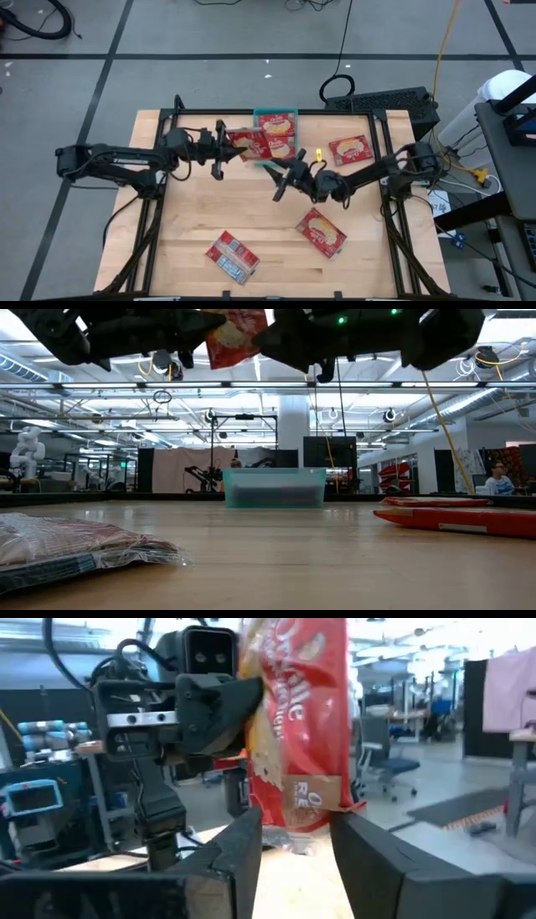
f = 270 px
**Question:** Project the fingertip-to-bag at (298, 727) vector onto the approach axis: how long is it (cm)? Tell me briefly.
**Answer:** 1.0 cm forward.

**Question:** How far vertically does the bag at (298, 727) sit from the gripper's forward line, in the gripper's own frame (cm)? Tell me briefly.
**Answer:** I'd say 3.4 cm up.

